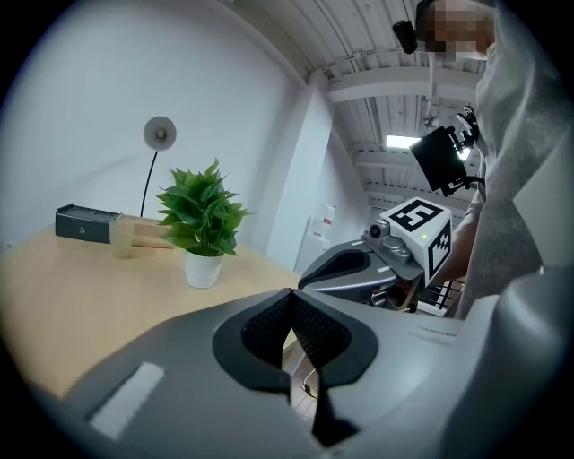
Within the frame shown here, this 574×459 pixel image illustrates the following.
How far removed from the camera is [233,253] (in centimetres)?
29.5

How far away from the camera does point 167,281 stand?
0.25 metres

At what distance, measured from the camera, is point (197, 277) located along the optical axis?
27.5 cm

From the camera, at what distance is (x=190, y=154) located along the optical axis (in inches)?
28.25

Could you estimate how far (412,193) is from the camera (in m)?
3.16

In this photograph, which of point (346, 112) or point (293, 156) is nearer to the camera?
point (293, 156)

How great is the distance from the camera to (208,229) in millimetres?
288

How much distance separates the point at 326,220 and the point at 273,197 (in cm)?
79.8

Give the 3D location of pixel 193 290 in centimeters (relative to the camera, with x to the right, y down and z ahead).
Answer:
(-22.9, 15.2, 27.0)

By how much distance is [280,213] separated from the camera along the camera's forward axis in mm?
1154

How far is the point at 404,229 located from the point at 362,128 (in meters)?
2.80

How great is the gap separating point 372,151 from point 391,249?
3.33 m

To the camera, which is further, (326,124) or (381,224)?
(326,124)

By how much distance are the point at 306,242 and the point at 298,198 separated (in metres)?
0.65

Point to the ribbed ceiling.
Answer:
[359, 36]

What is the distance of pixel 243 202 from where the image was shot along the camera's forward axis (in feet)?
3.67

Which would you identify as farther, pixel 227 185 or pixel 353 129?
pixel 353 129

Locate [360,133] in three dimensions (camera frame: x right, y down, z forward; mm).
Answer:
(1355, -1769, 2060)
